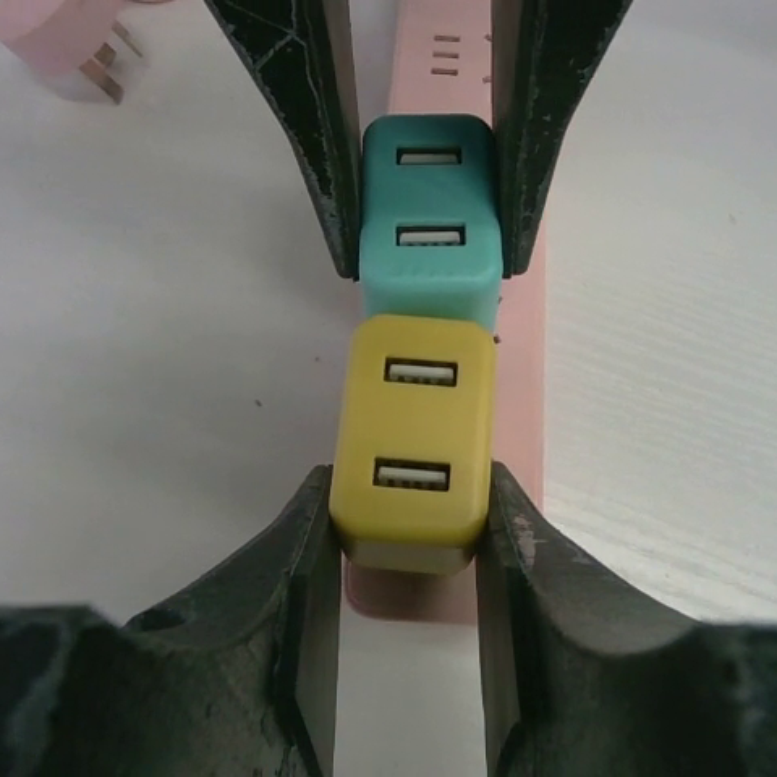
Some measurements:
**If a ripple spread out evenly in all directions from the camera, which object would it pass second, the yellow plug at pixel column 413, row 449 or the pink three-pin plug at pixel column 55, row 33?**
The pink three-pin plug.

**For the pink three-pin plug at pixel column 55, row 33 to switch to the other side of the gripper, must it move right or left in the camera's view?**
Right.

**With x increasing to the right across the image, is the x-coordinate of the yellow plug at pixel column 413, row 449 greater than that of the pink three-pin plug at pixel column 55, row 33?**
Yes.

